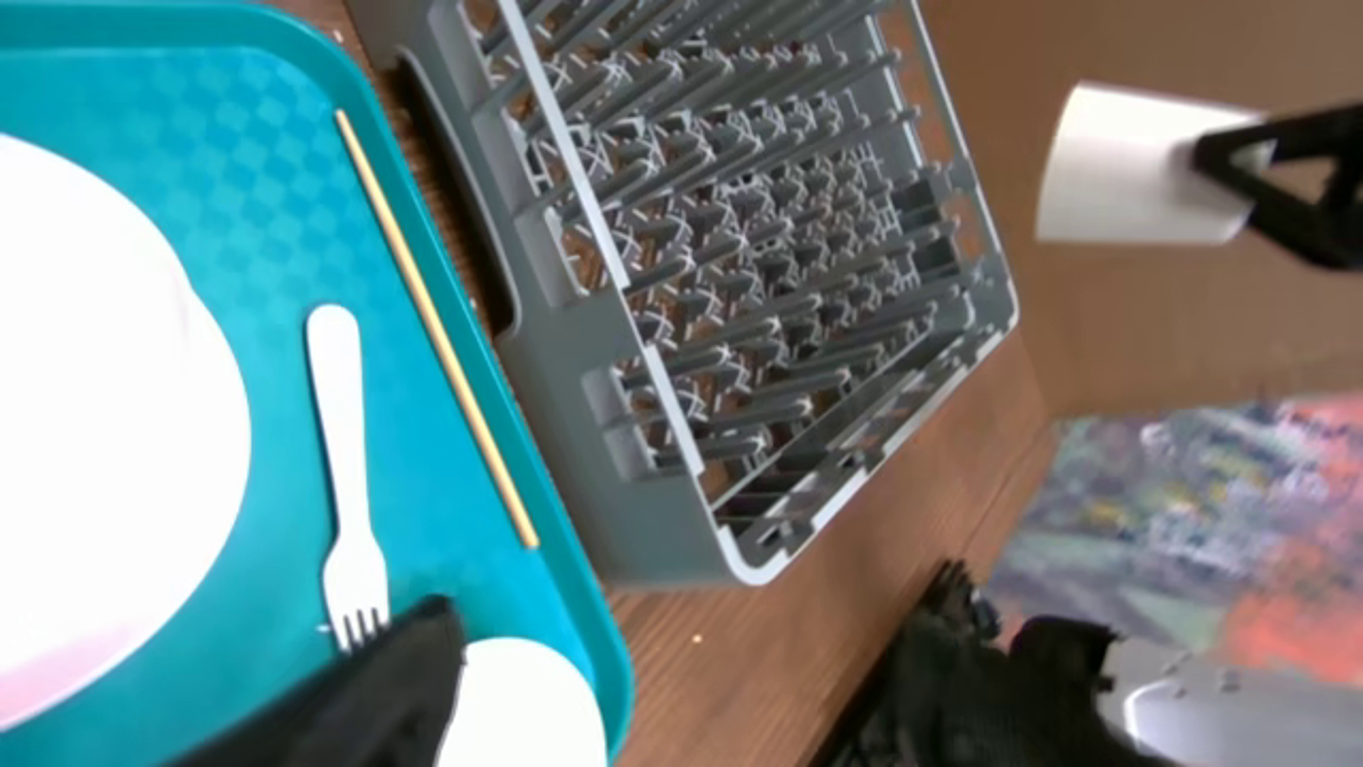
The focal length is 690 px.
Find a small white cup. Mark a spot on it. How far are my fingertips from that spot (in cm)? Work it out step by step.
Where the fingertips would meet: pixel (677, 630), depth ≈ 9.5 cm
Small white cup: pixel (1123, 190), depth ≈ 32.1 cm
Forward = object depth - fingertip depth = 32.1 - 9.5 = 22.6 cm
Right of the fingertips ≈ 20.7 cm
Down from the fingertips ≈ -12.5 cm
Total distance = sqrt(forward^2 + right^2 + down^2) = sqrt(22.6^2 + 20.7^2 + (-12.5)^2) = 33.1 cm
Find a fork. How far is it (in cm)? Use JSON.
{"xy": [352, 574], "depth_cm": 29.9}
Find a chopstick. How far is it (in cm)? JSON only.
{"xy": [395, 237], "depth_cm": 34.4}
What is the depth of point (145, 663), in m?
0.251
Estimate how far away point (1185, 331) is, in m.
0.810
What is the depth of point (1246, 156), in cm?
29.4
